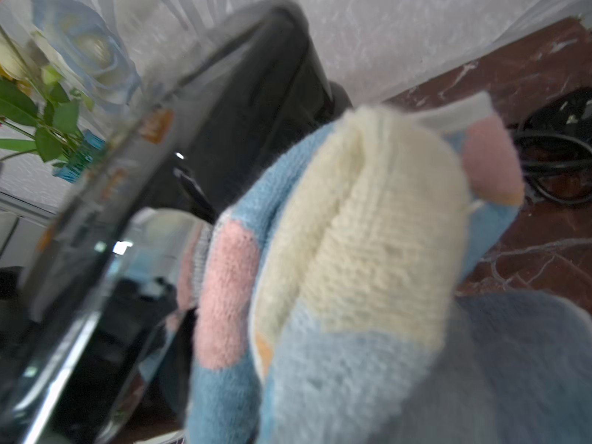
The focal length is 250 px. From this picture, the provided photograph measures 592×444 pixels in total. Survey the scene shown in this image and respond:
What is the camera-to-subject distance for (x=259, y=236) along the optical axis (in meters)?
0.06

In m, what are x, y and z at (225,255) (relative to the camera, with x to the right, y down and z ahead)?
(-0.017, 0.008, 0.061)

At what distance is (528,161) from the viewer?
0.700 feet

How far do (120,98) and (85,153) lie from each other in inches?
6.87

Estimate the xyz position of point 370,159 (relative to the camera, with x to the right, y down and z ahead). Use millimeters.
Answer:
(15, -12, 49)

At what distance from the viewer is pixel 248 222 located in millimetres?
62

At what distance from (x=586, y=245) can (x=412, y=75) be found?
309 mm

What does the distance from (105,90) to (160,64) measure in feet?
0.53

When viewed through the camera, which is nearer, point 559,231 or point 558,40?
point 559,231

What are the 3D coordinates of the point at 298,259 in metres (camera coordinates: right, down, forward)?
(0.001, 0.007, 0.053)

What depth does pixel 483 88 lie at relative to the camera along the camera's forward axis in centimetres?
30.1

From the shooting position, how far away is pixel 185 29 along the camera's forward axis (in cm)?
36.2

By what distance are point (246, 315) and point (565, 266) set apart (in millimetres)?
269

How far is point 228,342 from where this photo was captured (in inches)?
2.42

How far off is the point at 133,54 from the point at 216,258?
1.534ft

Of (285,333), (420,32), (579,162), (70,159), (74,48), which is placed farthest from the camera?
(70,159)

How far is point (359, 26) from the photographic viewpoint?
344 millimetres

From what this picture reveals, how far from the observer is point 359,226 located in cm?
4.8

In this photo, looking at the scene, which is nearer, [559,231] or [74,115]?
[559,231]

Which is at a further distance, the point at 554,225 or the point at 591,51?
the point at 591,51

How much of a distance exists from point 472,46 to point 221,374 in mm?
482

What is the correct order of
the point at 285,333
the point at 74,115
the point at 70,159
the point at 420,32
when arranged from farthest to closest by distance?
the point at 70,159 → the point at 420,32 → the point at 74,115 → the point at 285,333

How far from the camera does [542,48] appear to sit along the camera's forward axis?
11.11 inches
